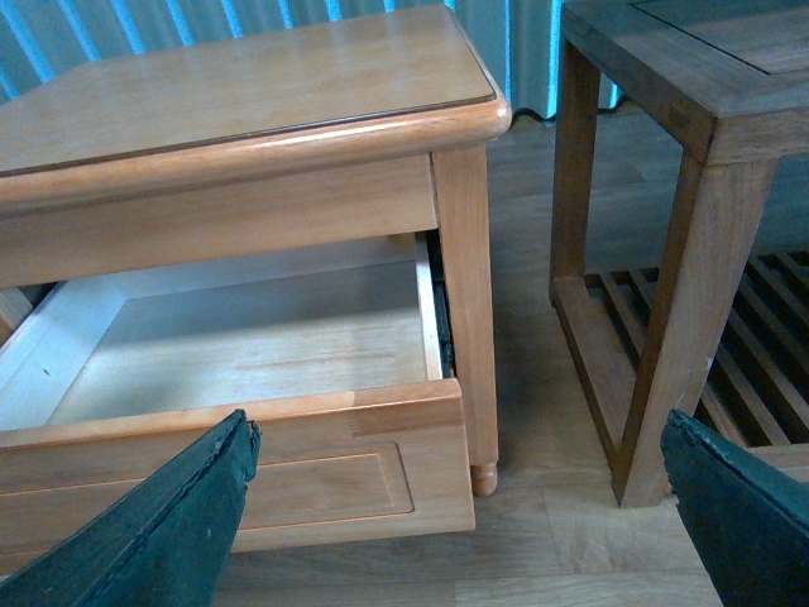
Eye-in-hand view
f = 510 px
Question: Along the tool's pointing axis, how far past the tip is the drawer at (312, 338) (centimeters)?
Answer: approximately 31.6 cm

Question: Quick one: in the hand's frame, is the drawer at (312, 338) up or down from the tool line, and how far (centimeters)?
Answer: 18.8 cm down

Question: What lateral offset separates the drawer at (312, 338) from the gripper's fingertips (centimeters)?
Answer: 9.5 cm left

